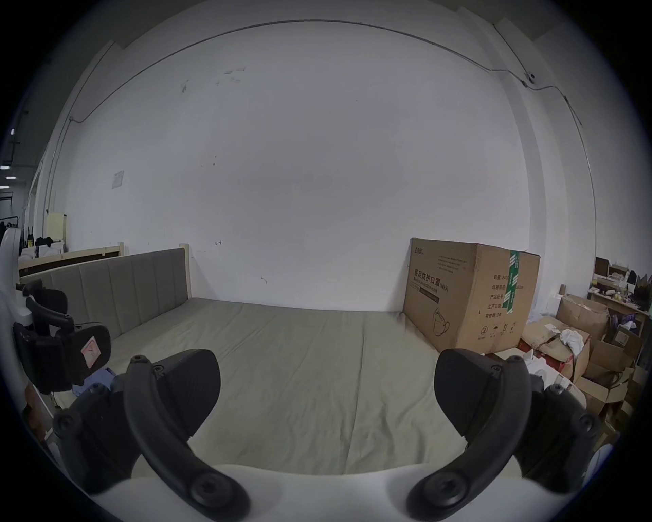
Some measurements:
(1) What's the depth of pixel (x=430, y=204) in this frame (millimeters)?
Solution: 1123 millimetres
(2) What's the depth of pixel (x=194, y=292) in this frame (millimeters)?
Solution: 1179 millimetres
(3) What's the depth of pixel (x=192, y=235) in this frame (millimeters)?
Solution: 1133 millimetres
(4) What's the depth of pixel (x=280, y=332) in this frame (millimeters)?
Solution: 864 millimetres
